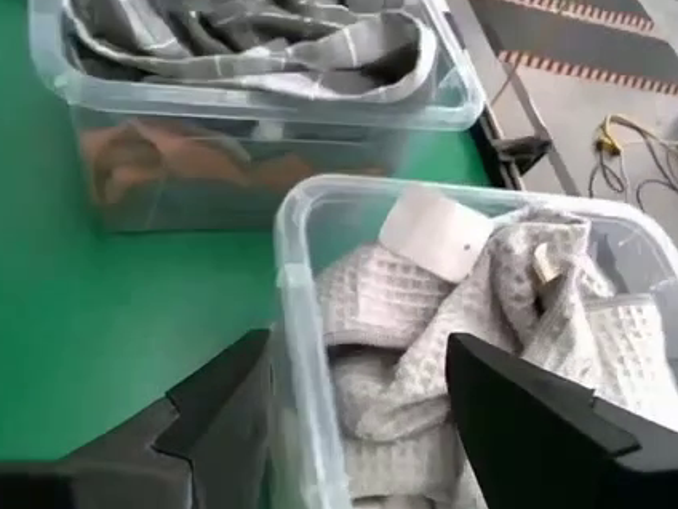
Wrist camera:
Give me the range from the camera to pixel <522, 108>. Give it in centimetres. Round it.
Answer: It's roughly 220 centimetres from the lens.
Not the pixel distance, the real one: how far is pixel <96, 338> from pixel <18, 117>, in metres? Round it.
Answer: Roughly 0.16 metres in a straight line.
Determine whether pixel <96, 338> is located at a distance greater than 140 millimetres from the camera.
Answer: yep
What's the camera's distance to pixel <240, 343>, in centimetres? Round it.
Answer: Somewhere near 10 centimetres.
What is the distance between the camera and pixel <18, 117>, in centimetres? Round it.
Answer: Its depth is about 33 centimetres.
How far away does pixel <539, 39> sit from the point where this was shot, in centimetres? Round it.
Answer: About 259 centimetres.
